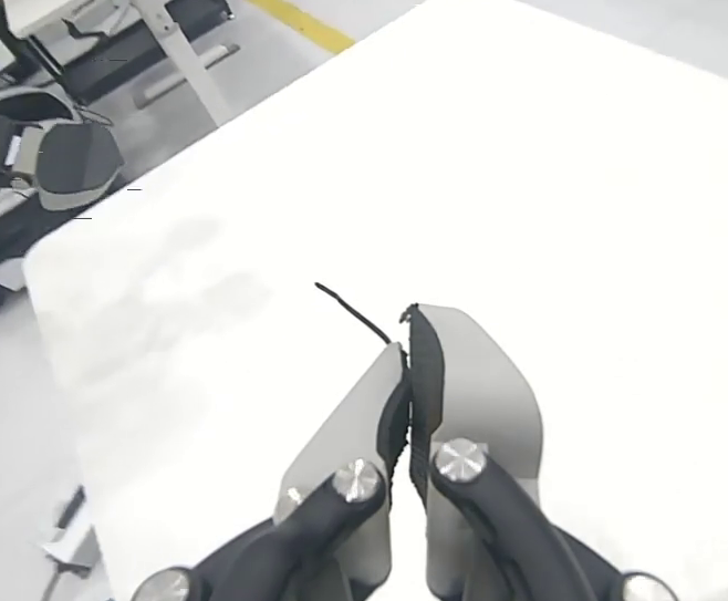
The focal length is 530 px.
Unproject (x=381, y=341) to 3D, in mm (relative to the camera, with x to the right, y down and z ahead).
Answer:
(17, 30, 353)

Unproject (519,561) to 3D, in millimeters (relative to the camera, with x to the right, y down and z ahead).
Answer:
(22, 37, 64)

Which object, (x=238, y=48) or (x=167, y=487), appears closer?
(x=167, y=487)

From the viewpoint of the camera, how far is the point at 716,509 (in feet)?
0.74

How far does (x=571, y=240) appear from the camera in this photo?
349 mm

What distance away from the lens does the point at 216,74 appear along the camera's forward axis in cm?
212.4

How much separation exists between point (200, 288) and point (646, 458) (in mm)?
362

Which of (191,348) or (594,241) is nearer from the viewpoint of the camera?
(594,241)

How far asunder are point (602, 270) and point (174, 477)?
32.5 cm

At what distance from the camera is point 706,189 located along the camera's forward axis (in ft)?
1.10

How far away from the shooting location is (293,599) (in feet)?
0.24

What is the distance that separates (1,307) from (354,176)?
1.72m

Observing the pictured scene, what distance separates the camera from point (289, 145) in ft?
1.71

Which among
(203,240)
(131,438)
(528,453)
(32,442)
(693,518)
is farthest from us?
(32,442)

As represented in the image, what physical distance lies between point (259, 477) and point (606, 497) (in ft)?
0.70

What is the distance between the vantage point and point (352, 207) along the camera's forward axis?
44.3cm

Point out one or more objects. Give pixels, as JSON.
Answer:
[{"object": "tie", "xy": [349, 309]}]

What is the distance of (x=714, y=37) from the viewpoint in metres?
1.31
